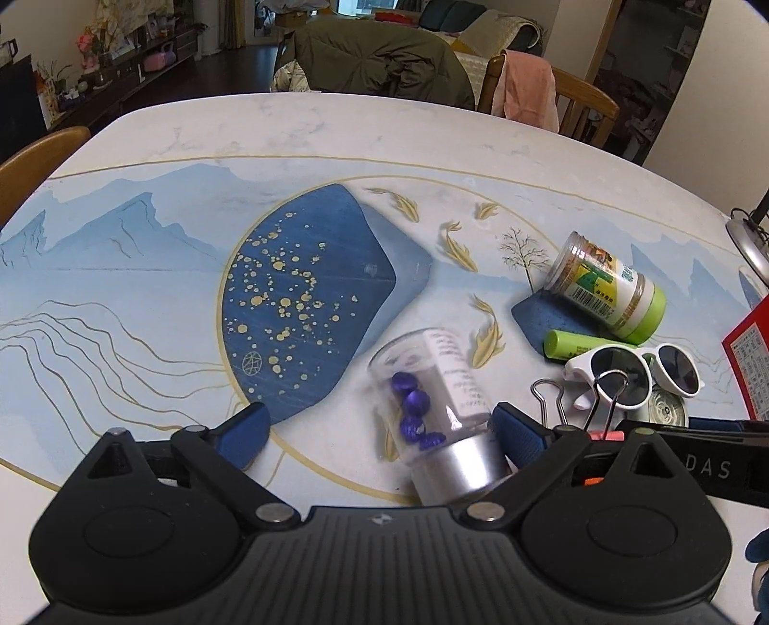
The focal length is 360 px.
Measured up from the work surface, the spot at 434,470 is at 0.030 meters.
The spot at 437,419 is 0.037 meters above the work surface.
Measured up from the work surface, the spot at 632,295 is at 0.039 meters.
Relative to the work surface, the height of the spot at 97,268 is 0.000 meters.
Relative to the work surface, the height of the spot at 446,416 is 0.039 meters.
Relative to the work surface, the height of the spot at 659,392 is 0.016 meters.
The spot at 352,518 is 0.088 meters above the work surface.
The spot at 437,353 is 0.041 meters above the work surface.
